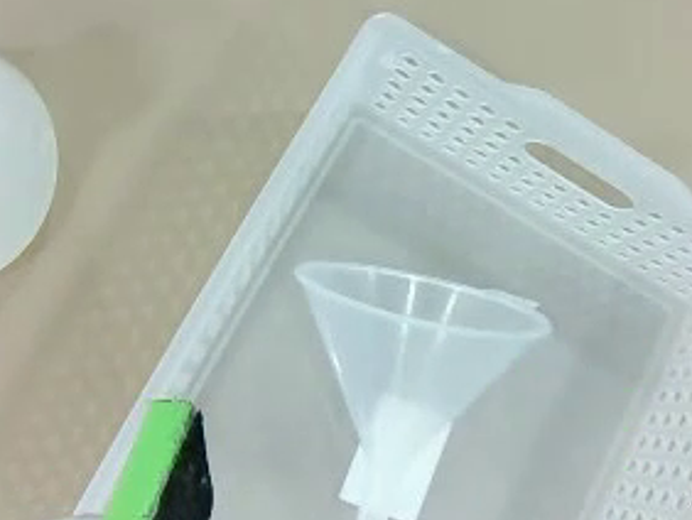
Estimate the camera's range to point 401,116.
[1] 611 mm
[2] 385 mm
[2] 385 mm
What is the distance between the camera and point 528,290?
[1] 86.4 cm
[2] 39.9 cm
[2] 39.9 cm
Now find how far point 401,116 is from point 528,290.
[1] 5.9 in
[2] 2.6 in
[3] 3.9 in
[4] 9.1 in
[3] 3.9 in
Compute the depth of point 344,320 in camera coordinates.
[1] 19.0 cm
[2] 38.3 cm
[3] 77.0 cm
[2] 38.3 cm
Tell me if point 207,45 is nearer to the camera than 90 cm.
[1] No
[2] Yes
[2] Yes
